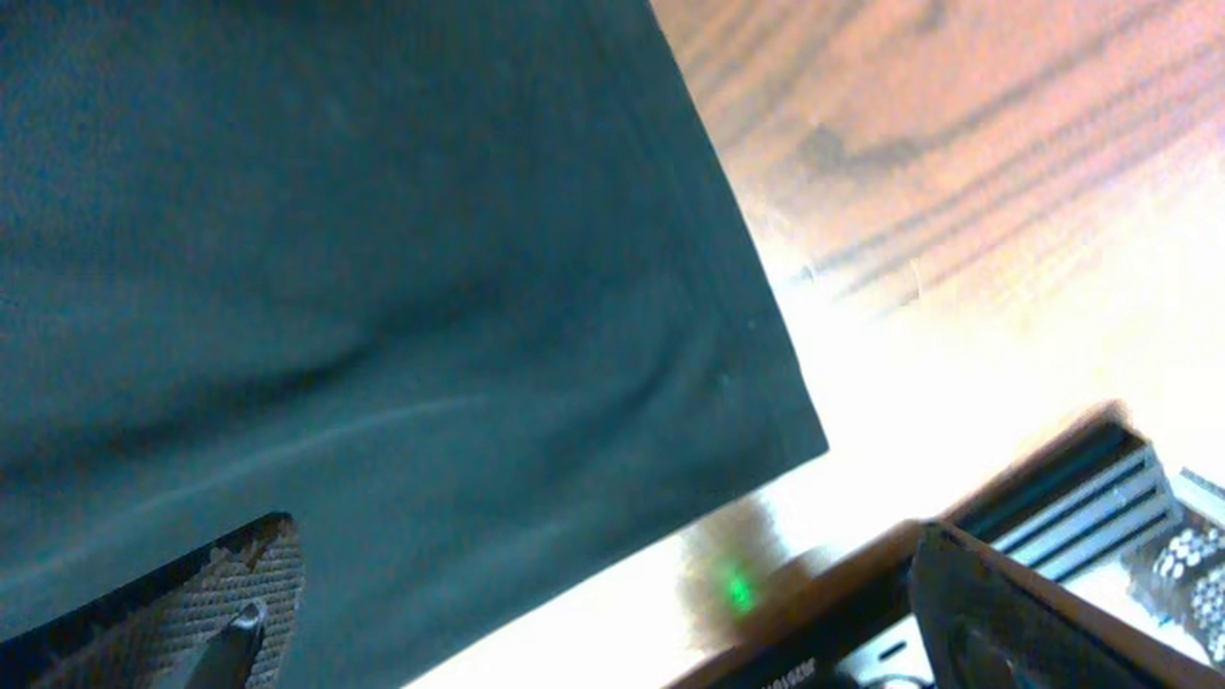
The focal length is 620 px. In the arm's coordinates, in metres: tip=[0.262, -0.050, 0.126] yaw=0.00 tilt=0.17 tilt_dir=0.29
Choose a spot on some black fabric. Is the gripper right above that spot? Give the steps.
Black fabric: pixel (389, 312)
Where the gripper would land: (545, 298)
Error right in the picture ≈ -0.053 m
Error up in the picture ≈ -0.003 m
Picture right, in the arm's axes = (cos(yaw), sin(yaw)) = (cos(0.00), sin(0.00)) = (1.000, 0.000)
Picture up, in the arm's axes = (-sin(yaw), cos(yaw)) = (0.000, 1.000)
Move = error right × picture right + error up × picture up = -0.053 × (1.000, 0.000) + (-0.003) × (0.000, 1.000) = (-0.053, -0.003) m
New position = tip + move = (0.262, -0.050) + (-0.053, -0.003) = (0.209, -0.053) m
Distance to move = √((-0.053)² + (-0.003)²) = 0.053 m
Lined up (within 0.02 m)? 0.053 ≥ 0.02, so no
